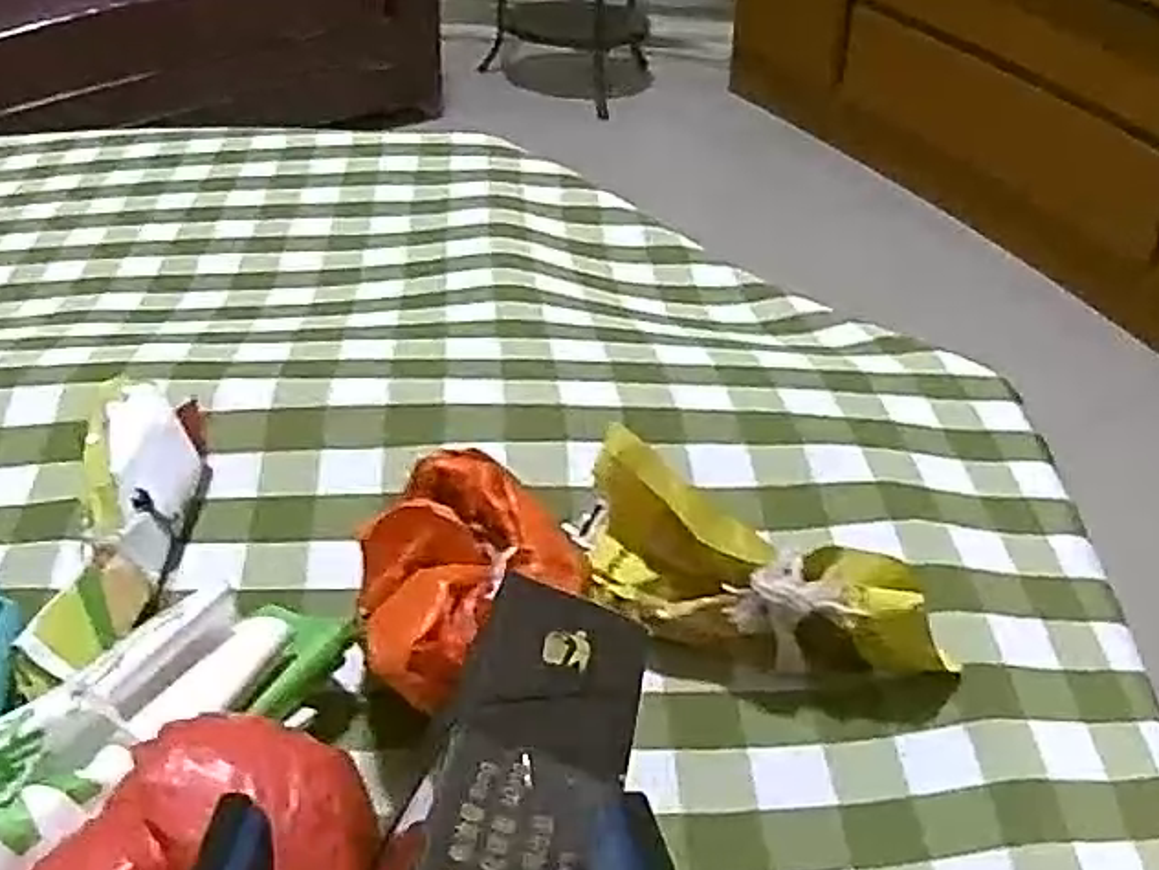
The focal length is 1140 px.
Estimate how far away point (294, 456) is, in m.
0.234
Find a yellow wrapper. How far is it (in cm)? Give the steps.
Pixel: (703, 579)
Edges: (604, 512), (934, 673)
Apparent size = √((934 − 604)² + (673 − 512)²) = 367 px
Physical size ≈ 6.4 cm
Distance = focal length × physical size / apparent size = 1140 × 6.4 / 367 = 19.9 cm
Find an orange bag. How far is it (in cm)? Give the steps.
Pixel: (437, 553)
Edges: (366, 637), (534, 498)
Apparent size = √((534 − 366)² + (637 − 498)²) = 218 px
Physical size ≈ 3.3 cm
Distance = focal length × physical size / apparent size = 1140 × 3.3 / 218 = 17.3 cm
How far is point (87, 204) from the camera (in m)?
0.374
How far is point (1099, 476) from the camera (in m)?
1.044
